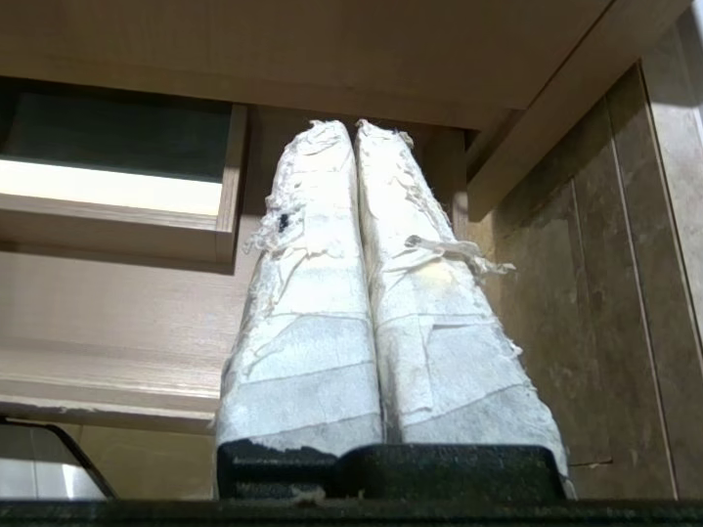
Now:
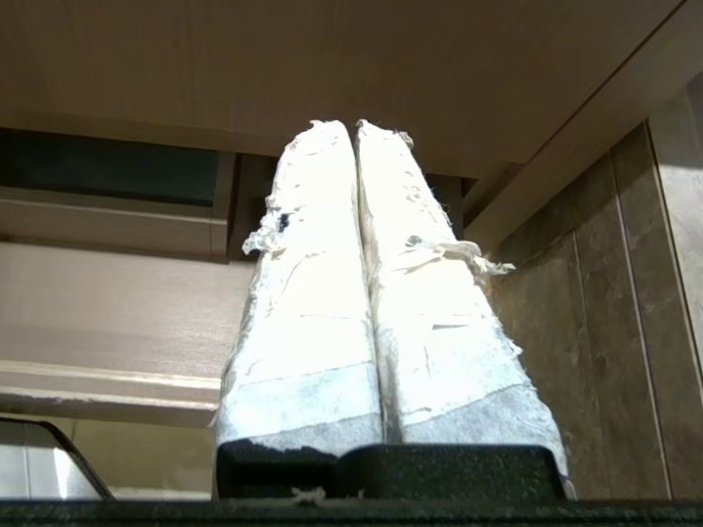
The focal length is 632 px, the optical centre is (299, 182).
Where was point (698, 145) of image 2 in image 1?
[689, 84]
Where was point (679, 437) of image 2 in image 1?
[670, 355]
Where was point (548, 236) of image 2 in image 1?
[547, 186]
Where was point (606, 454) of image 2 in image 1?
[603, 383]
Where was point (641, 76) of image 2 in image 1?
[632, 12]
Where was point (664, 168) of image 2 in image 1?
[656, 106]
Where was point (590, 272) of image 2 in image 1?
[587, 214]
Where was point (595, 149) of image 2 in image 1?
[591, 92]
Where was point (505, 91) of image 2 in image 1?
[503, 30]
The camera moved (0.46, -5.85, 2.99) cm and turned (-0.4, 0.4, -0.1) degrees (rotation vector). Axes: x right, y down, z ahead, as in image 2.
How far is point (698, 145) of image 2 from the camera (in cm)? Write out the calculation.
Same point in image 1: (689, 84)
Lens distortion: small
Without the rotation = (689, 84) rotated by (0.4, -0.4, 0.1) degrees = (684, 81)
Parallax in y = 81 - 145 = -64 px
Pixels from centre = 81 - 182 = -101 px
Depth = (focal length * move down - pixels from centre * move ahead) / parallax = (632 * (-5.85) - (-101) * 2.99) / (-64) = (-3697.2 - (-301.99)) / (-64) = -3395.21 / (-64) = 53.1 cm
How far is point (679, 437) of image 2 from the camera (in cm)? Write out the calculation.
Same point in image 1: (670, 355)
Lens distortion: small
Without the rotation = (670, 355) rotated by (0.4, -0.4, 0.1) degrees = (663, 350)
Parallax in y = 350 - 437 = -87 px
Pixels from centre = 350 - 182 = 168 px
Depth = (focal length * move down - pixels from centre * move ahead) / parallax = (632 * (-5.85) - 168 * 2.99) / (-87) = (-3697.2 - 502.32) / (-87) = -4199.52 / (-87) = 48.3 cm
